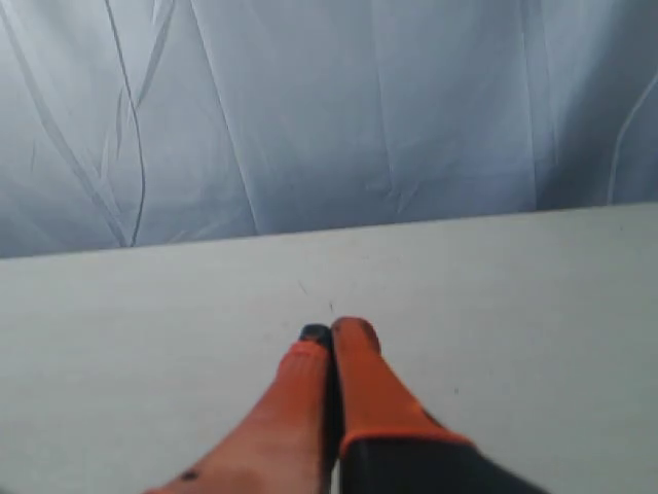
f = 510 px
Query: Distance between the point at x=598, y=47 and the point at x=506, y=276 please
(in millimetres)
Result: 307
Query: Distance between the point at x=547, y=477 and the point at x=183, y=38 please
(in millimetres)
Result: 629
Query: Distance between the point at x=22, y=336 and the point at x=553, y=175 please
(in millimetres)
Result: 731
